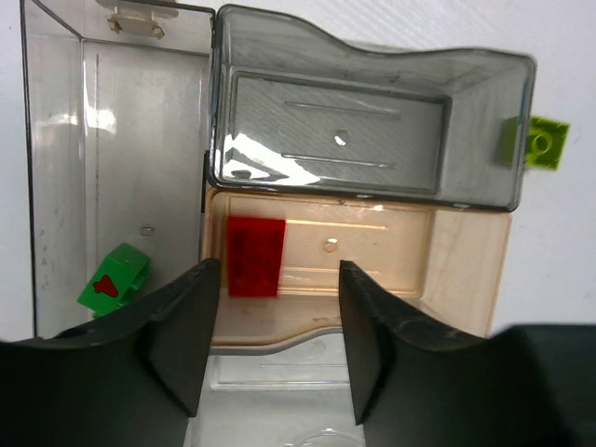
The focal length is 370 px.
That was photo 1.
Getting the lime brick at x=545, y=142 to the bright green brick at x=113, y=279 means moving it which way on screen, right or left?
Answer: left
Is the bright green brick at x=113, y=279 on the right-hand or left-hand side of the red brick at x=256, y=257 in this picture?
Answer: left
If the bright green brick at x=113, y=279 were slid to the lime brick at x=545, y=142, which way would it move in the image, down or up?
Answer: up
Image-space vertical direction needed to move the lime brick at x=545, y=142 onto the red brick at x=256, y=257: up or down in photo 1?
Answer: down
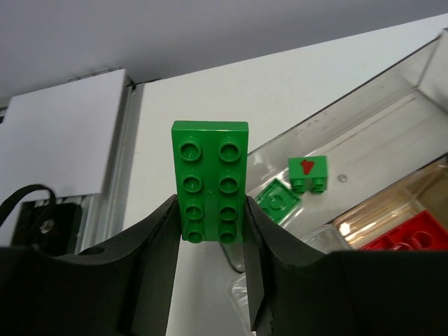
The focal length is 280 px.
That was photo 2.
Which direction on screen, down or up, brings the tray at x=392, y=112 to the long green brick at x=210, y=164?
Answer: down
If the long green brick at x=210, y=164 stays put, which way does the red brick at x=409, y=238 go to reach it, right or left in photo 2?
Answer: left
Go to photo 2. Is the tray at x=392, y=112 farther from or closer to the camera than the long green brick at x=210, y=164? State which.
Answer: farther
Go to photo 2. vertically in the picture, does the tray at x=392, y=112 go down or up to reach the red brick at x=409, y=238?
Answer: down
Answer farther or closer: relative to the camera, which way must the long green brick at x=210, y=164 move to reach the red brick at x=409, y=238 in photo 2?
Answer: farther
